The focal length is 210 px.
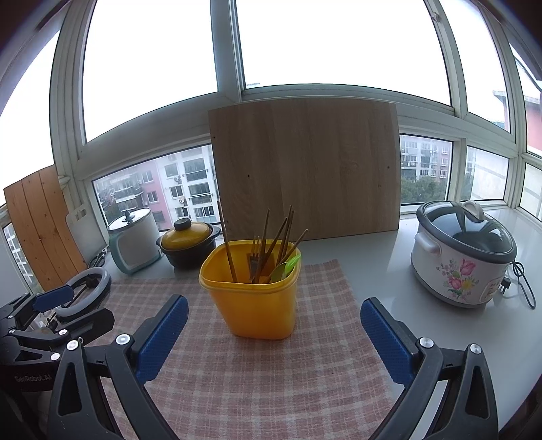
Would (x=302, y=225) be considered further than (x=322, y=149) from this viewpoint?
Yes

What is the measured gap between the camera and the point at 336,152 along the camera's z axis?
522 mm

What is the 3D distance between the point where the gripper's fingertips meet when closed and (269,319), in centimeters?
18.4

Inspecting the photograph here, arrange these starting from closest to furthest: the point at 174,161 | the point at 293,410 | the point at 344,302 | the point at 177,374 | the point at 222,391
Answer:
the point at 293,410 < the point at 222,391 < the point at 177,374 < the point at 344,302 < the point at 174,161

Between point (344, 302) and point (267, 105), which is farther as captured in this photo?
point (267, 105)

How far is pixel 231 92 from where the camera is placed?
18.87 inches

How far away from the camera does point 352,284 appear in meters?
0.428

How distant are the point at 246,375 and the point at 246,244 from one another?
22.1cm

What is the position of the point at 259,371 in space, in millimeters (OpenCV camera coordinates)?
(-20, 213, 277)

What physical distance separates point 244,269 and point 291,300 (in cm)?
12.3

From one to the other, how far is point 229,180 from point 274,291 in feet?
1.281

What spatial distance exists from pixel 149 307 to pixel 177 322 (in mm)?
420

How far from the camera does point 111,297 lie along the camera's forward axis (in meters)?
0.443

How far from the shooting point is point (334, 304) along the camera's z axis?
1.257 ft

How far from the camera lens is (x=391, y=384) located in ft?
0.687

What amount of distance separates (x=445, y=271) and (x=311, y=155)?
43.2 cm

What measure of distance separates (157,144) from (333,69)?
61.4cm

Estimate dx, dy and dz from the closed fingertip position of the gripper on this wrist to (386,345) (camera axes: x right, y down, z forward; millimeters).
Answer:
(52, 15, -52)

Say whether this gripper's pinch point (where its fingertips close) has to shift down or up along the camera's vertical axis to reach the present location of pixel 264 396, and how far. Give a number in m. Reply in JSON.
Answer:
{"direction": "down", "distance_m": 0.197}

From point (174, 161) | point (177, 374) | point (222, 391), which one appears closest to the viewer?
point (222, 391)

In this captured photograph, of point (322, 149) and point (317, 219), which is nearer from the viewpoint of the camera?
point (322, 149)

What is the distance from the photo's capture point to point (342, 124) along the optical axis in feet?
1.614

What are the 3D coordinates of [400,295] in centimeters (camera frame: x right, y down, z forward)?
(26.9, 12.8, 36.7)

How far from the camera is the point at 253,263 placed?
35.7 cm

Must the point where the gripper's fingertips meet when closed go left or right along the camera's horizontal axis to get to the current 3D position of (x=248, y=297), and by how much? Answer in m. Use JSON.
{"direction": "left", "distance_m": 0.033}

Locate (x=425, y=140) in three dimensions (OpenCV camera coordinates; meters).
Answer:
(0.600, -0.371, 0.592)

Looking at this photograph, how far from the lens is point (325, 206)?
0.579m
